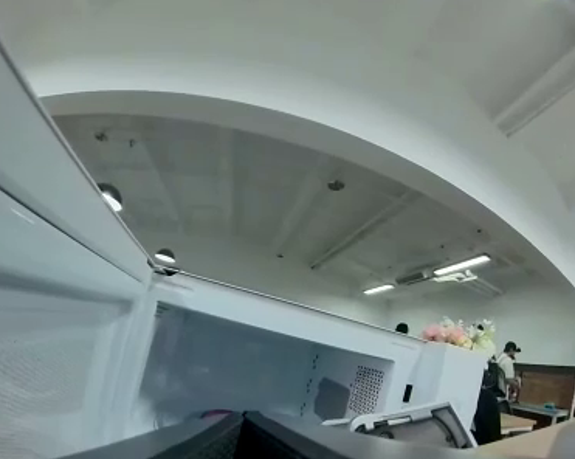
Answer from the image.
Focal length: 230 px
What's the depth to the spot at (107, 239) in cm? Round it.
~9 cm.

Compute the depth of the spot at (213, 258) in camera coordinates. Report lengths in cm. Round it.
~469 cm.

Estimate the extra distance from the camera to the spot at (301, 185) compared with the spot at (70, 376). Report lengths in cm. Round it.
~311 cm.

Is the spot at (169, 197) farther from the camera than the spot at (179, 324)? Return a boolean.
True

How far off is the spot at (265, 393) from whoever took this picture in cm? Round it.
~39 cm.

